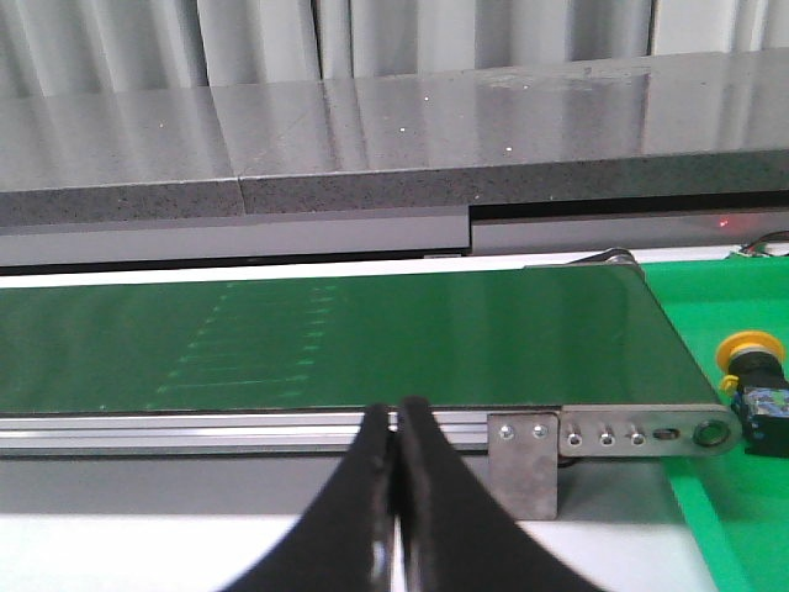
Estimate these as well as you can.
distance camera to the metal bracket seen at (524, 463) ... 30.3 cm
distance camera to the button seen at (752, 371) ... 36.5 cm
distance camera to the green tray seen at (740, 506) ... 31.4 cm
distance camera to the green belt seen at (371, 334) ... 36.5 cm
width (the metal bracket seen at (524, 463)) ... 3.3 cm
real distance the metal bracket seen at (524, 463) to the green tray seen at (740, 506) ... 11.6 cm
